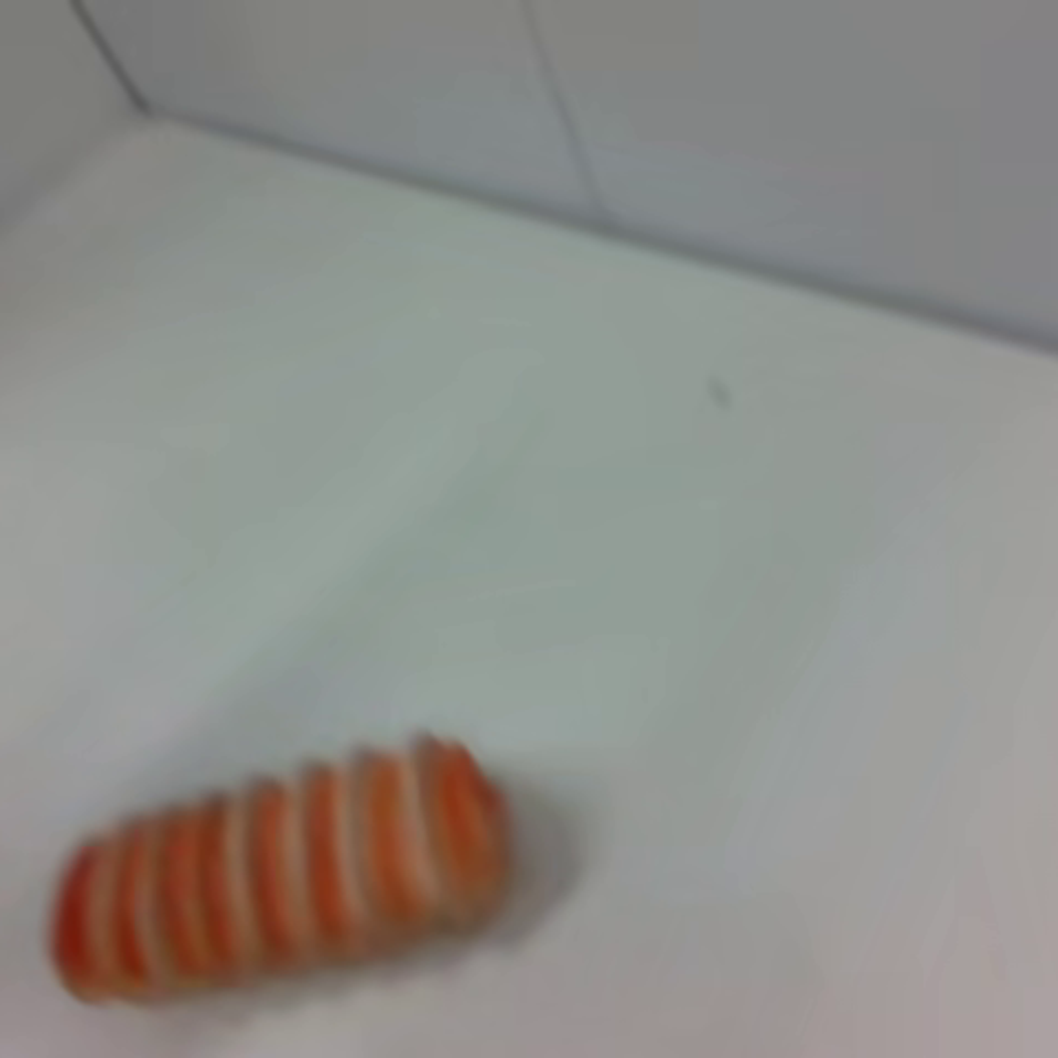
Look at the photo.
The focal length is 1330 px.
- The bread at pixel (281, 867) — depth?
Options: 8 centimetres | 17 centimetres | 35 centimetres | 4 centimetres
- 35 centimetres
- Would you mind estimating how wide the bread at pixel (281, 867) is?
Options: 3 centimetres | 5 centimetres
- 5 centimetres
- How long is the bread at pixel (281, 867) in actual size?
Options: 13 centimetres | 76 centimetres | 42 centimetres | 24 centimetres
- 13 centimetres
